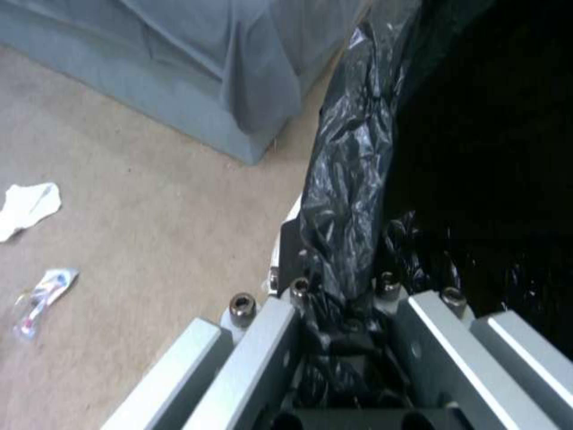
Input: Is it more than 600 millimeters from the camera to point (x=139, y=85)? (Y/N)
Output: Y.
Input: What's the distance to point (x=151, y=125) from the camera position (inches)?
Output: Roughly 32.1 inches.
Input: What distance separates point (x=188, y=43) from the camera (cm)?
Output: About 54.5 centimeters from the camera.
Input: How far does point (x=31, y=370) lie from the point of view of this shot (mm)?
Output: 506 millimeters or so.
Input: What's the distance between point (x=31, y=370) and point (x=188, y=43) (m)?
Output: About 0.515 meters.
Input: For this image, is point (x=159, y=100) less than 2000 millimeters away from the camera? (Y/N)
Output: Y.
